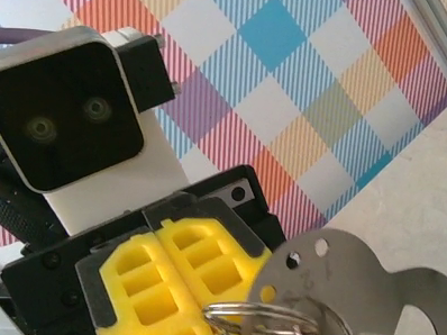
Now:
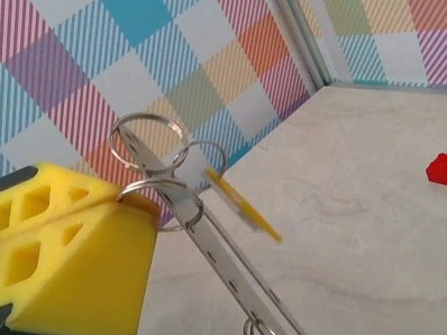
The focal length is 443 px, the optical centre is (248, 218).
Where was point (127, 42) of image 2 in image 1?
[264, 68]
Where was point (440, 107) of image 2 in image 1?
out of view
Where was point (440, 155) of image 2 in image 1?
out of view
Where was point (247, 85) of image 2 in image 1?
[385, 93]
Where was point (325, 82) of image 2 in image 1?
out of view
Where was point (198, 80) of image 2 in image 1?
[334, 94]
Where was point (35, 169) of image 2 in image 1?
moved
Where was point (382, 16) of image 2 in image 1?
out of view
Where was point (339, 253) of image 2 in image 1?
out of view
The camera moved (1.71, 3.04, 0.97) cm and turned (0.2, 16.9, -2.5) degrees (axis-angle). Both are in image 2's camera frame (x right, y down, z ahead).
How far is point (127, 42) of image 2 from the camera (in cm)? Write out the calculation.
Same point in image 1: (264, 68)
Lens distortion: small
With the camera's turn undone = (264, 68) rotated by (-0.2, -16.9, 2.5) degrees = (138, 63)
Parallax in y = 63 - 42 = 21 px
Pixels from centre = 63 - 218 = -155 px
Depth = (focal length * move down - pixels from centre * move ahead) / parallax = (443 * 3.04 - (-155) * 0.97) / 21 = (1346.72 - (-150.35)) / 21 = 1497.07 / 21 = 71.3 cm
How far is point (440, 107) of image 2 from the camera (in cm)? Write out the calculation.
Same point in image 1: out of view, so can't triangulate
Depth by eye ~ 62.8 cm
